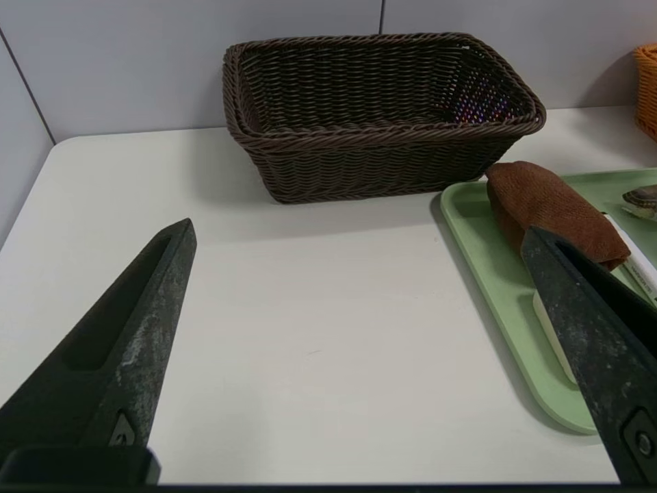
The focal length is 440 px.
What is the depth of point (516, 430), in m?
0.300
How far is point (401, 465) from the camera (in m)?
0.284
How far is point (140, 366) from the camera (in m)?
0.082
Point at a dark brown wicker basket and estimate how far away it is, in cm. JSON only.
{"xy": [377, 115], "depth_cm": 56.2}
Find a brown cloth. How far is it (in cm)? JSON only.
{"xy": [535, 200], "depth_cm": 37.8}
